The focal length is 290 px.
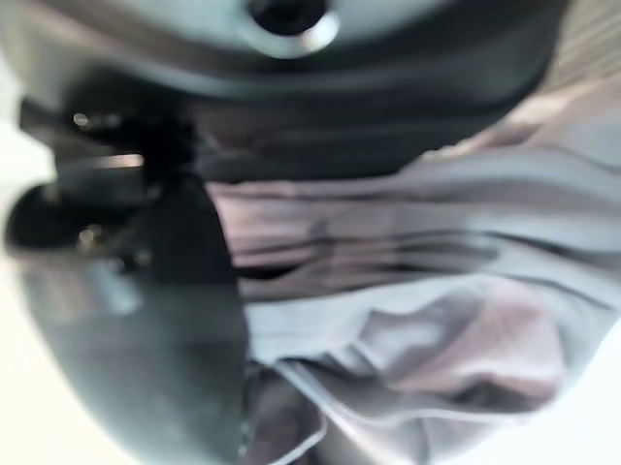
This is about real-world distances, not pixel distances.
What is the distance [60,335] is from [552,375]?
0.493ft

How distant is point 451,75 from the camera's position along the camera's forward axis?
0.189ft

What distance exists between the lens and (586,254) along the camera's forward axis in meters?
0.119

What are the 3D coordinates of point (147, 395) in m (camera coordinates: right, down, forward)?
(-0.034, 0.033, 0.062)

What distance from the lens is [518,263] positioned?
4.44 inches

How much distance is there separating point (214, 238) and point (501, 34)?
68mm

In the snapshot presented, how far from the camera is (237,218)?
112 mm

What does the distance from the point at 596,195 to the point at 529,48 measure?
98mm

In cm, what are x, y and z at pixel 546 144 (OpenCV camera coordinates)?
(9.7, -4.0, 11.9)

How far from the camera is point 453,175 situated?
0.384 feet

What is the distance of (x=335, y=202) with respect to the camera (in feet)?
0.370

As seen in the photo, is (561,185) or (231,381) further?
(561,185)

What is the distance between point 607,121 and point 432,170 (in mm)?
68

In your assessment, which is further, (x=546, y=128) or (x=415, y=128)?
(x=546, y=128)

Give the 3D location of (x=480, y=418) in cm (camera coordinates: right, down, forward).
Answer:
(6.2, 6.4, 10.6)

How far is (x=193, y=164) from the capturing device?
6.2 cm

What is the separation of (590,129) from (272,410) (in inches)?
6.43

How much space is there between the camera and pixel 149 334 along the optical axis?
0.192 feet

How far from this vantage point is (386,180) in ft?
0.361

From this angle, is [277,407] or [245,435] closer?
[245,435]

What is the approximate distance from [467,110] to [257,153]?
0.162 ft
